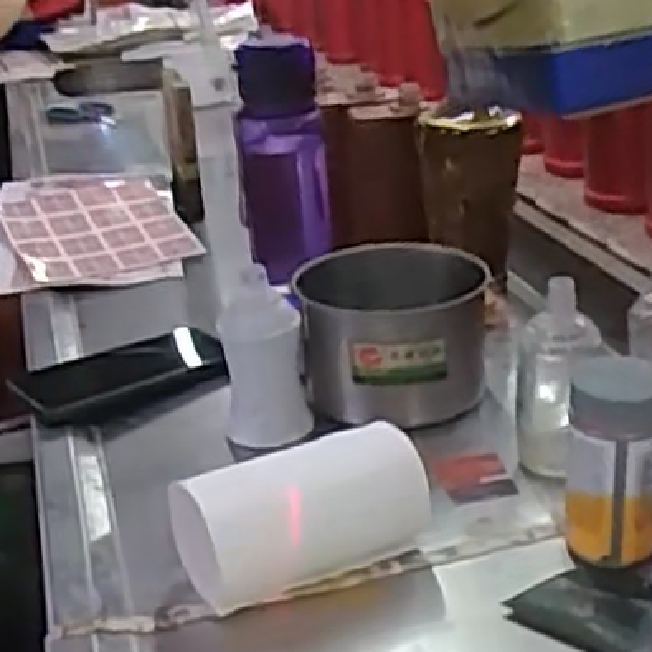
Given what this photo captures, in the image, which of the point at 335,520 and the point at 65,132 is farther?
the point at 65,132

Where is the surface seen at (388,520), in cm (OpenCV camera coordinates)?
(3.6, 11.0, 64.2)

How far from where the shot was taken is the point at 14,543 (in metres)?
1.84

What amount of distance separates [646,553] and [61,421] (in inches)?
16.50

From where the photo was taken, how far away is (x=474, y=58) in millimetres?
519

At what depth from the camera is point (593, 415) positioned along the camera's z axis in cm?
59.8

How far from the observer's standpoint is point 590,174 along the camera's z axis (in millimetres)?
1203

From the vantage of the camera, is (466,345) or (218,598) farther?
(466,345)

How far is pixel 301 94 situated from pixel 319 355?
10.27 inches

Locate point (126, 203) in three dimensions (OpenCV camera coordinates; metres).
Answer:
(-0.208, -0.128, 1.214)

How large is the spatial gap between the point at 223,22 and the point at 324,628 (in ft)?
6.32

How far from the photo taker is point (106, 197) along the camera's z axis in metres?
1.22

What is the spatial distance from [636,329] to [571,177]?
0.52 metres

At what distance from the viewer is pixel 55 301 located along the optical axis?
3.620ft

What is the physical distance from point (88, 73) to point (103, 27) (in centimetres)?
16.1

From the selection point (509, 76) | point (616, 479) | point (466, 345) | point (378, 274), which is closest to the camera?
point (509, 76)

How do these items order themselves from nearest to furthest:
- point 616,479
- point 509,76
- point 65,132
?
1. point 509,76
2. point 616,479
3. point 65,132

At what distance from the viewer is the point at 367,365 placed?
0.77m

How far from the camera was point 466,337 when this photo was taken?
0.77 m

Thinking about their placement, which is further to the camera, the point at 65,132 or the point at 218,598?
the point at 65,132

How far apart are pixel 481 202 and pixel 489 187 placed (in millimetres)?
15

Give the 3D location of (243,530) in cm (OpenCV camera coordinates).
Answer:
(-4.3, 10.8, 60.6)

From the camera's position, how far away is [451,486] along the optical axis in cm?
73.3
